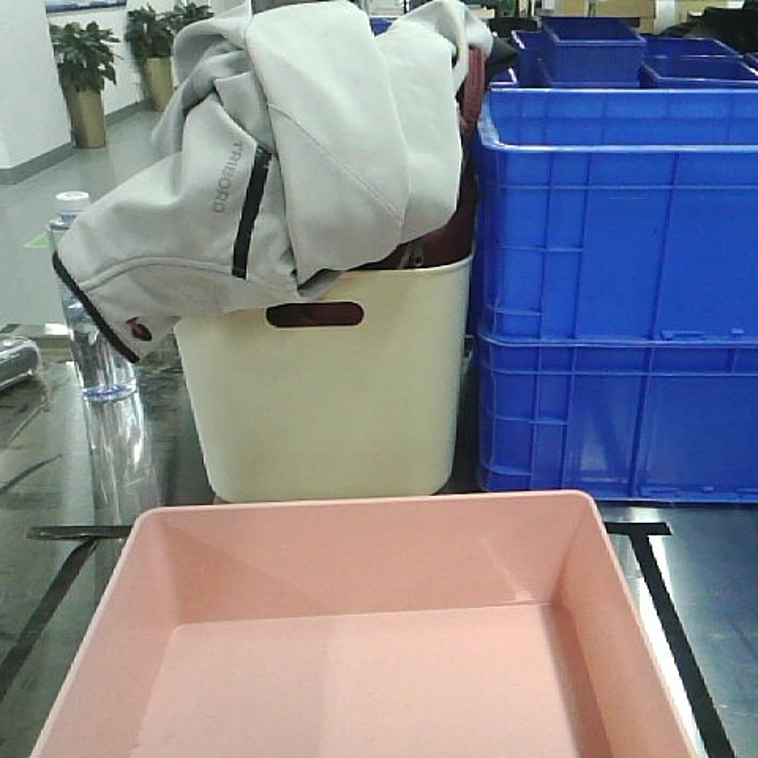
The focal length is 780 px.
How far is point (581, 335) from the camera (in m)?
0.639
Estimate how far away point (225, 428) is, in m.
0.663
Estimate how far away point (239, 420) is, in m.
0.657
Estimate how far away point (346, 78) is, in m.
0.529
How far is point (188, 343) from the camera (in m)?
0.632
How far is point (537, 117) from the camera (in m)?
0.860
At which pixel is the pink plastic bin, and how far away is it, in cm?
(457, 624), 58.6 cm
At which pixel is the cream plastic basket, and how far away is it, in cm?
(371, 409), 66.3 cm
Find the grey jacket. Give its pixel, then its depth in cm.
(297, 144), 48.4 cm
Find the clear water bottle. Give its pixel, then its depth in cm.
(101, 382), 89.0 cm
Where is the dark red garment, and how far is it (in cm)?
(454, 243), 63.9 cm
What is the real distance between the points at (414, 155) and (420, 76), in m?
0.076
